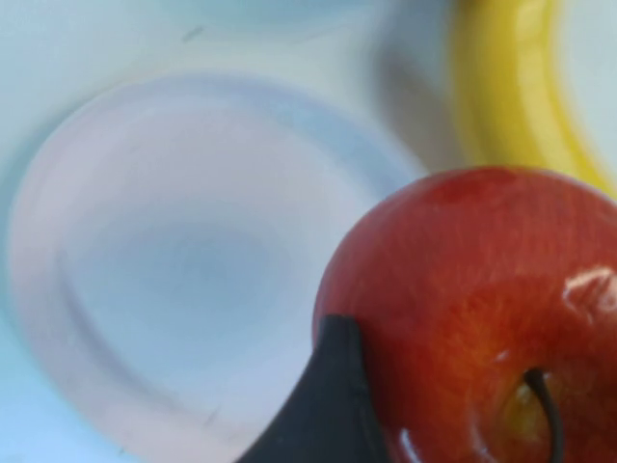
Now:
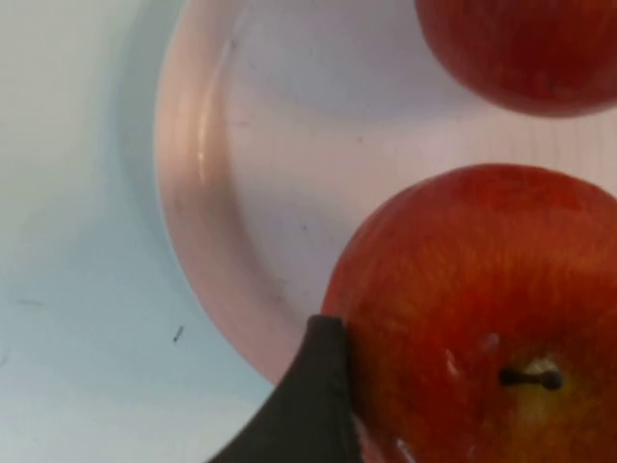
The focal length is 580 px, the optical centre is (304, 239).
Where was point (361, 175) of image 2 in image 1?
[191, 316]
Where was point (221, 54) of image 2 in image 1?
[51, 279]
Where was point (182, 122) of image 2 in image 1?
[46, 338]
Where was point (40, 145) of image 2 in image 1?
out of view
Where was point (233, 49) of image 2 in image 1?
[59, 269]
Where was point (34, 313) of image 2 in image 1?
out of view
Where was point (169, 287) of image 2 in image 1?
[101, 432]
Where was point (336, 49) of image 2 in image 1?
[131, 240]
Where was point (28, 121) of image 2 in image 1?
out of view
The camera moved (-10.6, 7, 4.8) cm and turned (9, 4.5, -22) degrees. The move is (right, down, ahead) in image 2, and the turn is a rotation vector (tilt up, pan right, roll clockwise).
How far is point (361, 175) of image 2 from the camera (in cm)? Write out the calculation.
In image 1: (191, 316)
Lens distortion: small
Without the rotation = (191, 316) rotated by (-9, -4.5, 22) degrees = (100, 352)
Parallax in x = 100 - 361 = -261 px
Pixels from centre = 100 - 304 = -204 px
Depth = (focal length * move right - pixels from centre * move ahead) / parallax = (580 * (-10.6) - (-204) * 4.8) / (-261) = (-6148 - (-979.2)) / (-261) = -5168.8 / (-261) = 19.8 cm
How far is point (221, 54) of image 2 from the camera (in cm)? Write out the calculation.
In image 1: (51, 279)
Lens distortion: small
Without the rotation = (51, 279) rotated by (-9, -4.5, 22) degrees = (-21, 261)
Parallax in x = -21 - 221 = -242 px
Pixels from centre = -21 - 304 = -325 px
Depth = (focal length * move right - pixels from centre * move ahead) / parallax = (580 * (-10.6) - (-325) * 4.8) / (-242) = (-6148 - (-1560)) / (-242) = -4588 / (-242) = 19.0 cm
